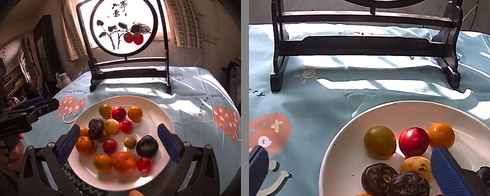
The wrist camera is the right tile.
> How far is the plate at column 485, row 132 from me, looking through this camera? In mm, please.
roughly 294mm
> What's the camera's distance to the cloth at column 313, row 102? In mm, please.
roughly 330mm
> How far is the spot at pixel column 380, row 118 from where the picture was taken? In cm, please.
roughly 30.3cm
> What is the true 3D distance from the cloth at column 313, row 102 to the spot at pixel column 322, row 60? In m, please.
roughly 0.131m
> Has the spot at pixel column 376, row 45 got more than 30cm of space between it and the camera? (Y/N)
Y
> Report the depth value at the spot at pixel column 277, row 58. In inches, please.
roughly 13.9in
